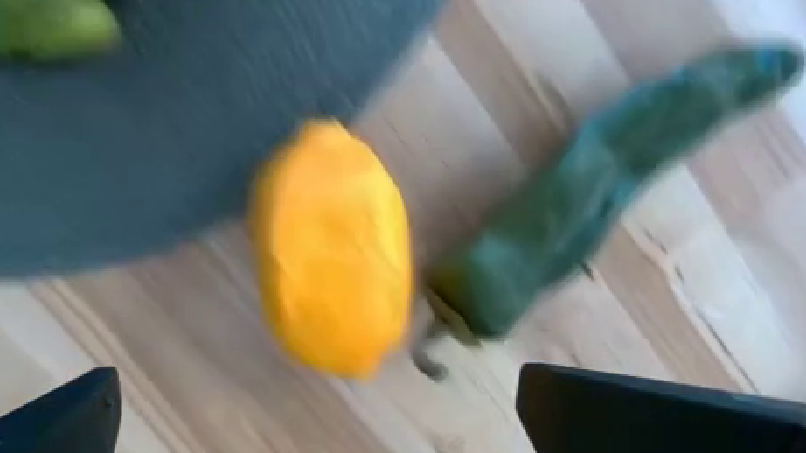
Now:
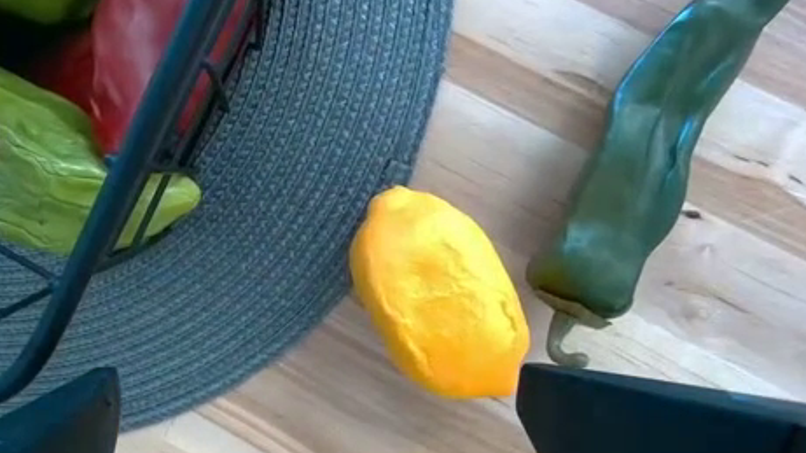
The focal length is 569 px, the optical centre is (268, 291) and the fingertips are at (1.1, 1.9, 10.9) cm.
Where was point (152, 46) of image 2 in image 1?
out of view
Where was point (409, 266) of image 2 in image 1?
[319, 217]
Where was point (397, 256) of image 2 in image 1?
[311, 201]
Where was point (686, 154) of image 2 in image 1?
[616, 212]
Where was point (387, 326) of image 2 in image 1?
[269, 269]
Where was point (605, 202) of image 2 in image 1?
[528, 227]
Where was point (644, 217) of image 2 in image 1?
[554, 257]
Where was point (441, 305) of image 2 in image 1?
[334, 269]
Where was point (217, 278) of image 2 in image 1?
[102, 145]
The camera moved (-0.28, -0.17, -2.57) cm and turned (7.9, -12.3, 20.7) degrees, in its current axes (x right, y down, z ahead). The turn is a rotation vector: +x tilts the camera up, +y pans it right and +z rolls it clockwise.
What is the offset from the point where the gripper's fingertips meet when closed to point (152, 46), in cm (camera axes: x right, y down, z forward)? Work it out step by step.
In image 1: out of view, so can't triangulate
Depth: about 15.3 cm
Right of the camera = (x - centre x) * depth / focal length = (152 - 268) * 15.3 / 569 = -3.1 cm
Down from the camera = (y - centre y) * depth / focal length = (46 - 291) * 15.3 / 569 = -6.6 cm
Offset = (right, down, depth) - fingertips = (-3.1, -6.6, 15.3) - (1.1, 1.9, 10.9) = (-4.2, -8.5, 4.4) cm
Would closing now pinch that exact spot? no
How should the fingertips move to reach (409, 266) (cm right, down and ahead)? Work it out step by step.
In image 1: (319, 217)
Lens distortion: small, but the point shifts too little to triangulate reliably
Depth: about 17.7 cm
Right of the camera = (x - centre x) * depth / focal length = (409 - 268) * 17.7 / 569 = 4.4 cm
Down from the camera = (y - centre y) * depth / focal length = (266 - 291) * 17.7 / 569 = -0.8 cm
Offset = (right, down, depth) - fingertips = (4.4, -0.8, 17.7) - (1.1, 1.9, 10.9) = (3.3, -2.7, 6.8) cm
Would closing now pinch that exact spot? no
